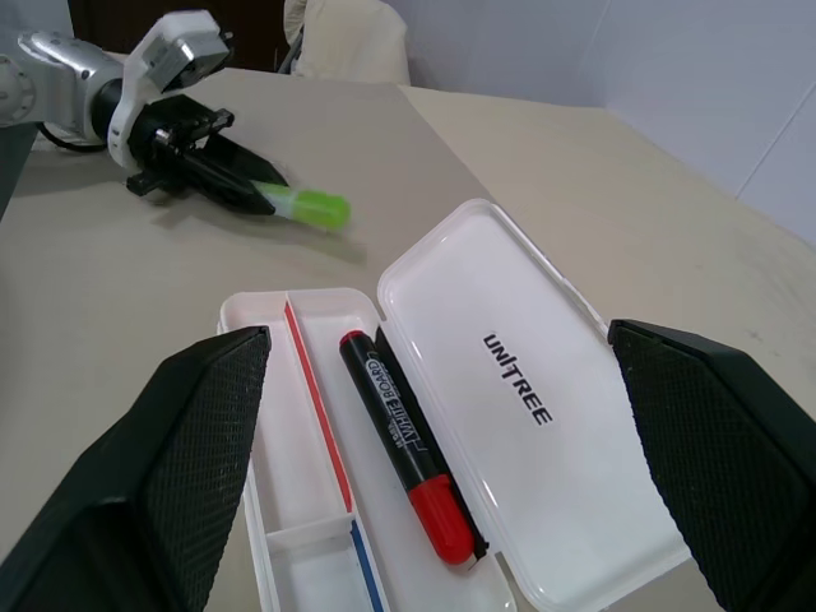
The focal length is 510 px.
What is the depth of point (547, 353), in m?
0.234
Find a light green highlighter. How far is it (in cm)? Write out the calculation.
Location: (319, 209)
Opposite edges: (265, 197), (350, 215)
Apparent size = sqrt((350 - 265)^2 + (215 - 197)^2) = 87 px
True size ≈ 6.1 cm
Distance from the camera = focal length * true size / apparent size = 510 * 6.1 / 87 = 35.8 cm
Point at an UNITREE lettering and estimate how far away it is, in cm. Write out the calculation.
Location: (508, 362)
Opposite edges: (489, 334), (543, 424)
Apparent size = sqrt((543 - 489)^2 + (424 - 334)^2) = 105 px
True size ≈ 5.2 cm
Distance from the camera = focal length * true size / apparent size = 510 * 5.2 / 105 = 25.3 cm
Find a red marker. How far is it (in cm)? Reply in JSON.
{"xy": [426, 485], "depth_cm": 22.2}
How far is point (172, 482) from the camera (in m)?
0.062
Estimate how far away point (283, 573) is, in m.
0.196
